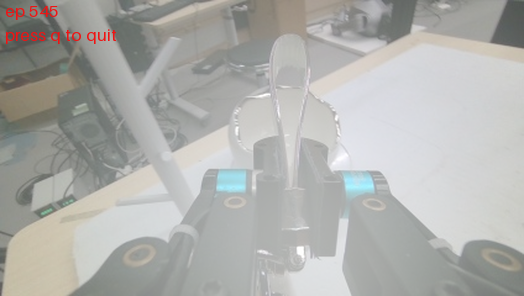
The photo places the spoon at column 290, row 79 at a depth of 13.2 cm.
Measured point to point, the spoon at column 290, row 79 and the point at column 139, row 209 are 32.3 cm apart.
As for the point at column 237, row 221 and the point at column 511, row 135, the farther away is the point at column 511, row 135.
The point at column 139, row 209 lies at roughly 36.9 cm from the camera.
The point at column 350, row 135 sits 42.4 cm from the camera.
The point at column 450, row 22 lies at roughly 244.0 cm from the camera.
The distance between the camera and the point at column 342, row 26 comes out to 244.4 cm.
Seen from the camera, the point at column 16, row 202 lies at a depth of 143.5 cm.
